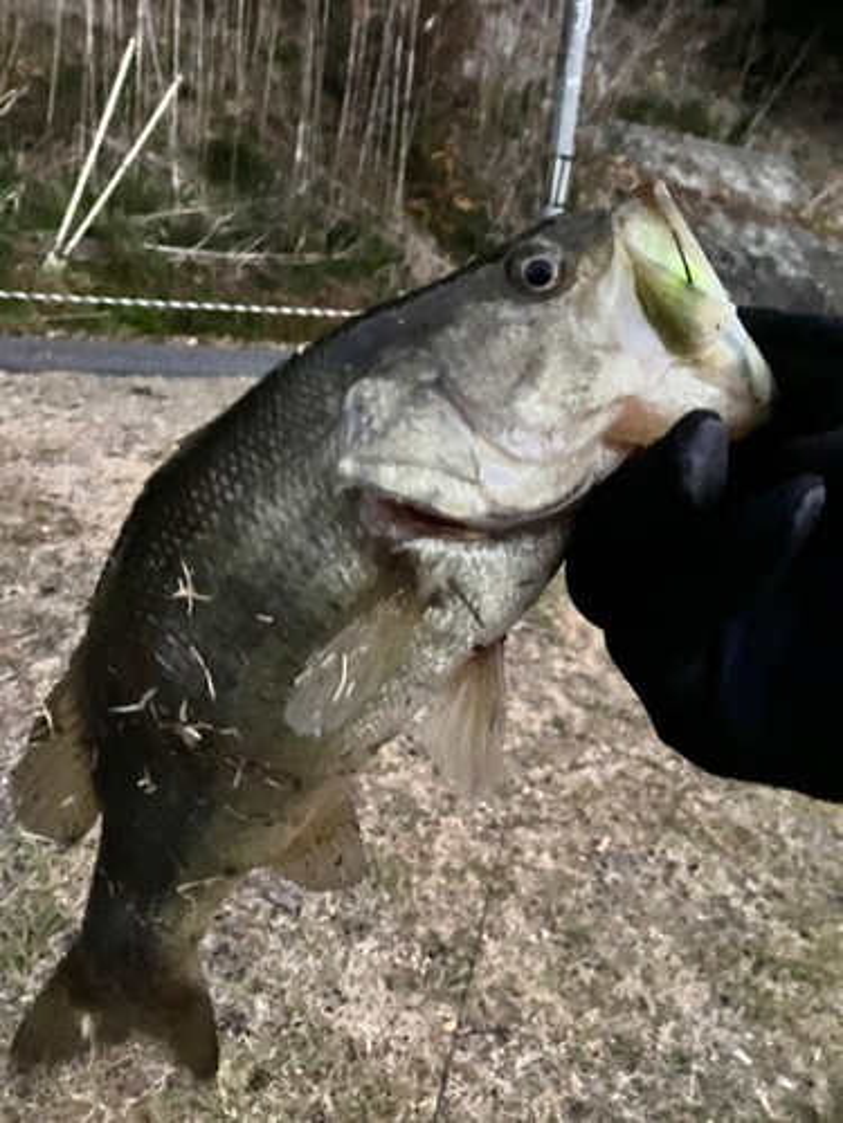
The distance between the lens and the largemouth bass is 503 mm.
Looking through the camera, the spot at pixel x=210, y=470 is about 513 mm away.
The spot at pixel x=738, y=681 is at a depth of 507 mm.
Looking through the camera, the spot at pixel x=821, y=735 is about 498 mm away.
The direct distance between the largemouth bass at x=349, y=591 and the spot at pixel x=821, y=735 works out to 162 mm.
